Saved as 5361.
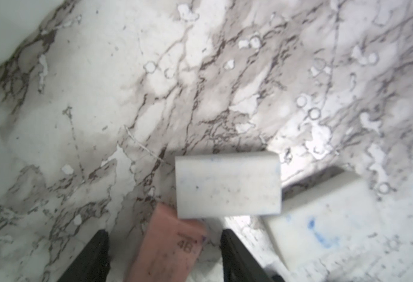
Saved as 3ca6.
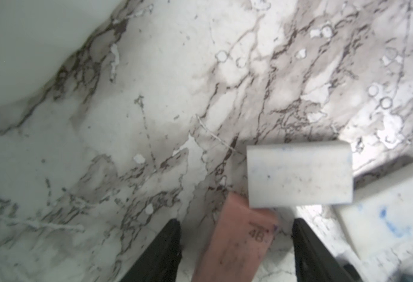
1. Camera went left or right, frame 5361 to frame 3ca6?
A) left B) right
A
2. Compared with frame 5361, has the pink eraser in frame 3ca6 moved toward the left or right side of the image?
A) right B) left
A
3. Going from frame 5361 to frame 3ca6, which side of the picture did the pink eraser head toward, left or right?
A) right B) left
A
